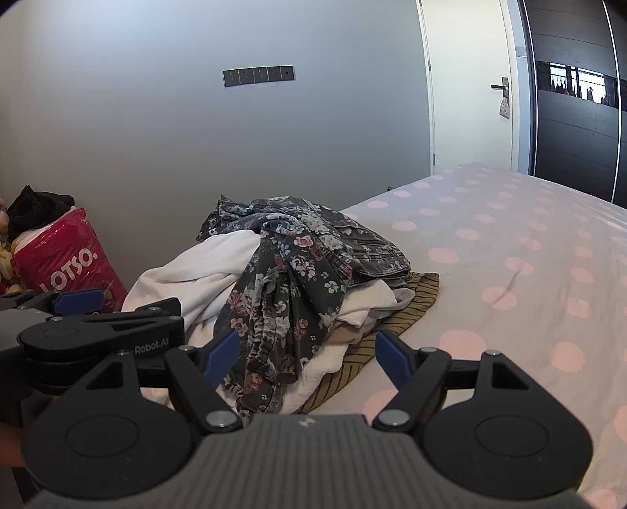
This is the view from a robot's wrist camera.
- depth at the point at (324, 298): 0.34 m
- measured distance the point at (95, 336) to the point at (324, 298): 0.27 m
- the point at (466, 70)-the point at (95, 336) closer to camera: the point at (95, 336)
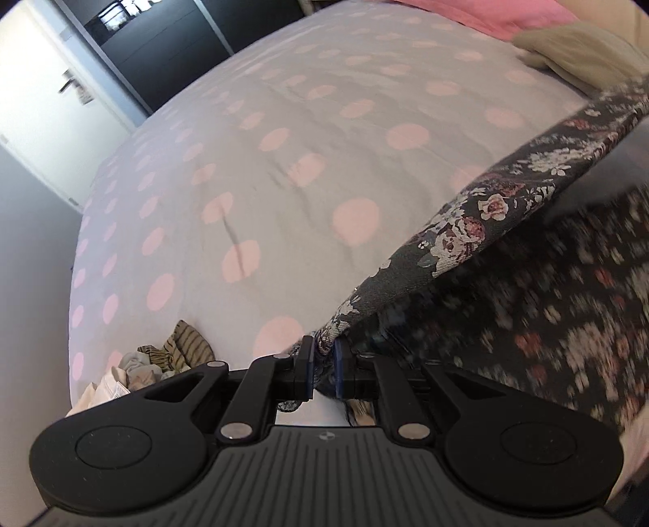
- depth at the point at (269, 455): 0.05 m
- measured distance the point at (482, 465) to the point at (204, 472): 0.05 m
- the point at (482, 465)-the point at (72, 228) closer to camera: the point at (482, 465)
